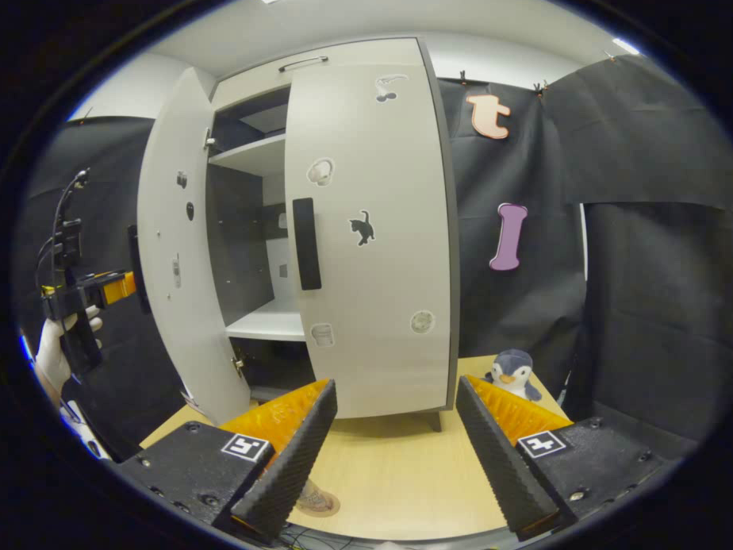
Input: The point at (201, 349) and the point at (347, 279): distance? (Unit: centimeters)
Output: 35.3
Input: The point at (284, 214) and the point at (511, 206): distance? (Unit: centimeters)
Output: 81.0
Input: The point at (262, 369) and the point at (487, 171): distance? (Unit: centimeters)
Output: 108.8
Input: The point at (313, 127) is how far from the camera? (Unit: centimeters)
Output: 34.9
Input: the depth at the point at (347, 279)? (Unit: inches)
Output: 15.8
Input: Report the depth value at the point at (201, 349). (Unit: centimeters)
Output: 42.2
